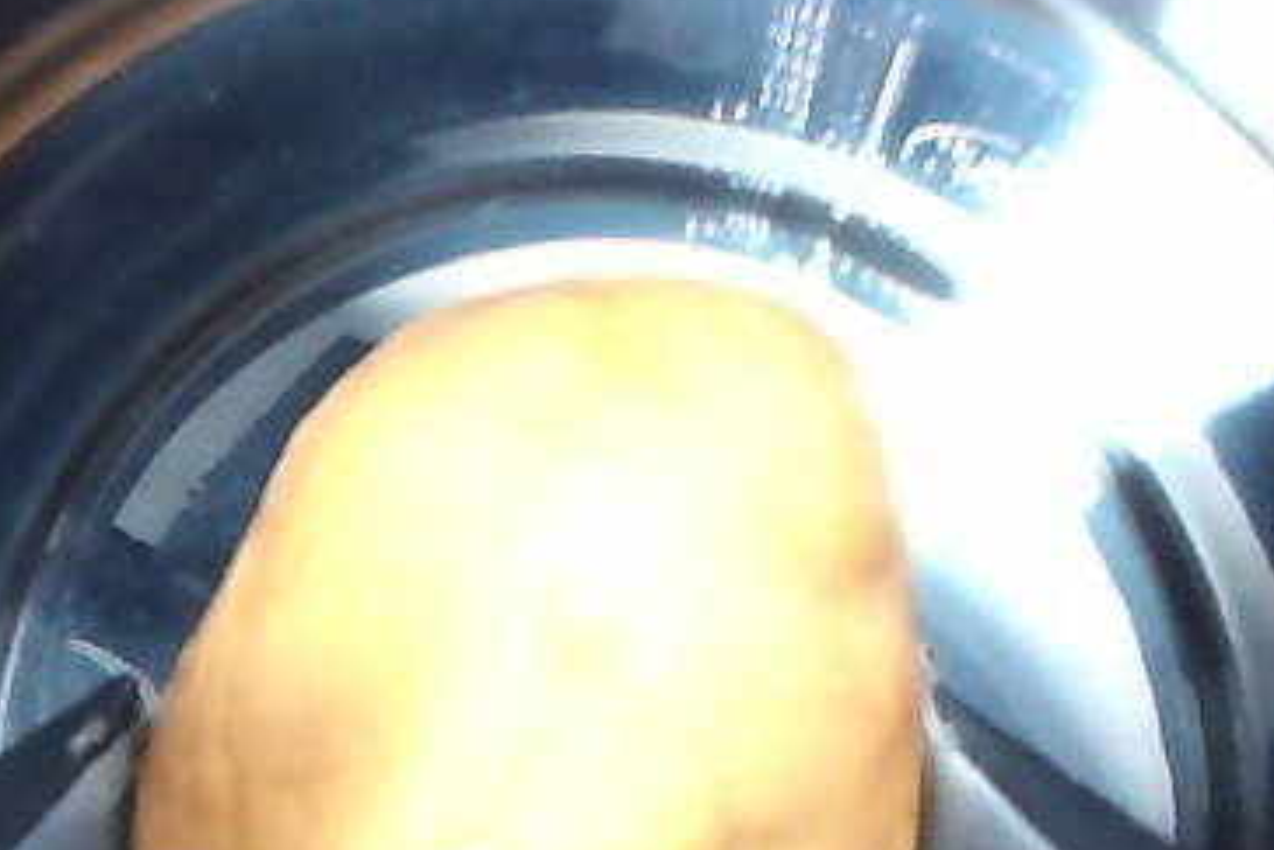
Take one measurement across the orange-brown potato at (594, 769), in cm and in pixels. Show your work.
True size ≈ 5.6 cm
Edge pixels: (138, 769), (925, 769)
Size in pixels = 925 − 138 = 787 px
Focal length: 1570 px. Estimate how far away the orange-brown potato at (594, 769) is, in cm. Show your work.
Depth = focal length × true size ÷ size in pixels = 1570 × 5.6 ÷ 787 = 11.2 cm
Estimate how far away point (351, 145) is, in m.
0.171
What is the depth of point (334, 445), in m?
0.113
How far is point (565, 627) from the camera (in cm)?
10.1
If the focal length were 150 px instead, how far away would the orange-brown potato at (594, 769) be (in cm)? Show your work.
Depth = focal length × true size ÷ size in pixels = 150 × 5.6 ÷ 787 = 1.1 cm
